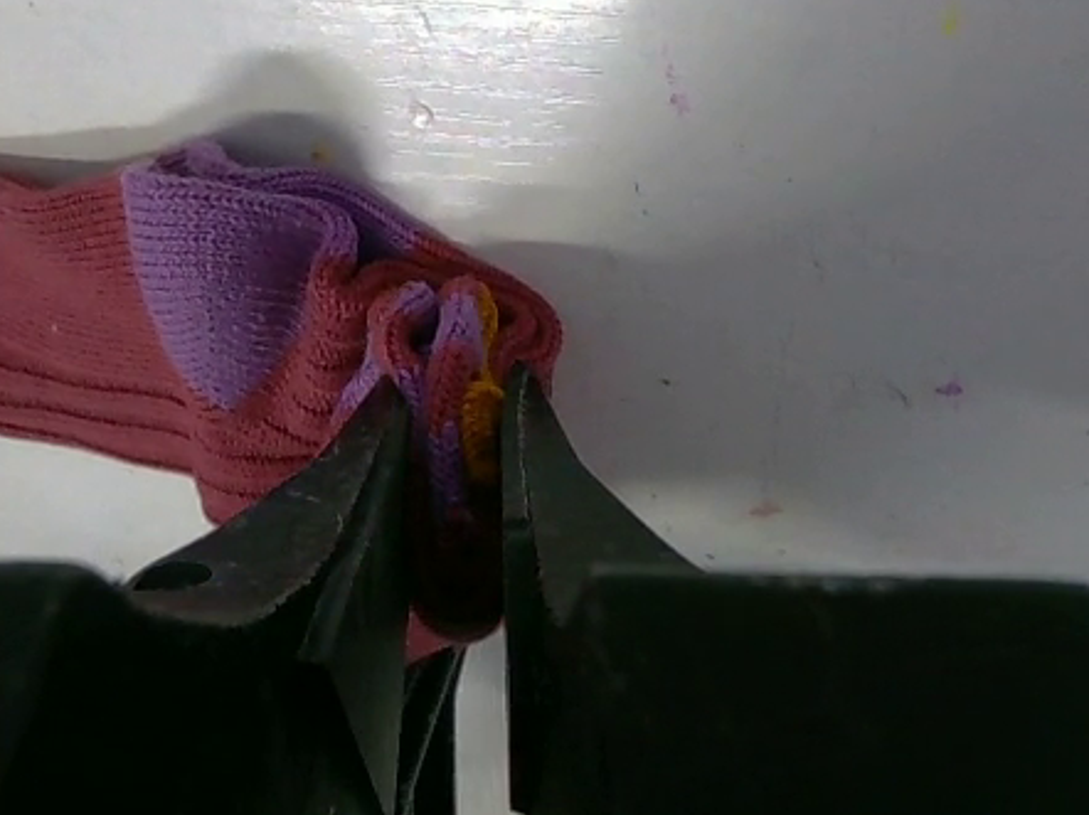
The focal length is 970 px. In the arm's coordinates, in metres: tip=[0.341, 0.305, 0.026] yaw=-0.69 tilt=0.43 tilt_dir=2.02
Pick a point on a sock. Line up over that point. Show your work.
Sock: pixel (190, 311)
Where the gripper would land: (501, 334)
Gap right in the image ≈ -0.046 m
Gap up in the image ≈ 0.005 m
Image right, in the arm's axes = (cos(yaw), sin(yaw)) = (cos(-0.69), sin(-0.69)) = (0.771, -0.637)
Image up, in the arm's axes = (-sin(yaw), cos(yaw)) = (0.637, 0.771)
Move = gap right × image right + gap up × image up = -0.046 × (0.771, -0.637) + 0.005 × (0.637, 0.771) = (-0.032, 0.033) m
New position = tip + move = (0.341, 0.305) + (-0.032, 0.033) = (0.309, 0.338) m
Distance to move = √((-0.032)² + 0.033²) = 0.046 m
Already lined up (within 0.02 m)? 0.046 ≥ 0.02, so no
